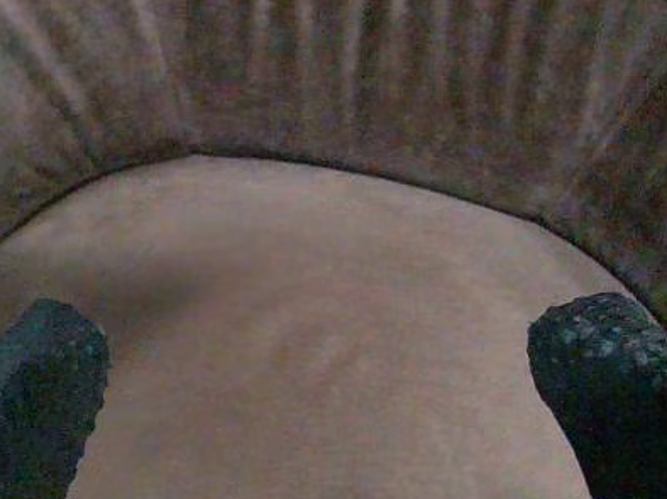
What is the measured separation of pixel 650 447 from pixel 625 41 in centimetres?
43.4

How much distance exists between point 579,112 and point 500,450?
239 millimetres

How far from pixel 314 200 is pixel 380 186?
0.060 metres

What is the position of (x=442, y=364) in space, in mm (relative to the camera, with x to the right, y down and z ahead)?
(71, 76, 452)

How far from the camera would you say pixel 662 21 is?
443 millimetres

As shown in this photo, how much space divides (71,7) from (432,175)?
0.985 feet

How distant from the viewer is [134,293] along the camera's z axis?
0.470 metres

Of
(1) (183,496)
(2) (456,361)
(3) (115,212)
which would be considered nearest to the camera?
(1) (183,496)

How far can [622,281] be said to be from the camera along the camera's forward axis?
536 mm

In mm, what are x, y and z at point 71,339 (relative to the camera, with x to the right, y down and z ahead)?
(-35, 12, 89)

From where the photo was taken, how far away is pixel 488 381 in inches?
17.69

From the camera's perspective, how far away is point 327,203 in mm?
552

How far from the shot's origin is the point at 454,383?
1.456ft

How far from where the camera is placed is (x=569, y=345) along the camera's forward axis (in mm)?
96

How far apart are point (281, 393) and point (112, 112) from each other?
0.262 metres

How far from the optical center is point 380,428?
41.3cm

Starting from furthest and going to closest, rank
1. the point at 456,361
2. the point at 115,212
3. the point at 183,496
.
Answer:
the point at 115,212 → the point at 456,361 → the point at 183,496

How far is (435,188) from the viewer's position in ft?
1.890

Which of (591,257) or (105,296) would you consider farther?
(591,257)

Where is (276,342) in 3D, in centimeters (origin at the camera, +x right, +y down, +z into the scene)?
(-3.8, 6.2, 44.7)

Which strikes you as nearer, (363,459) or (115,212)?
(363,459)

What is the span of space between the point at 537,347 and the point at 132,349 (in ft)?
1.218

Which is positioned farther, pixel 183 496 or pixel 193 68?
pixel 193 68
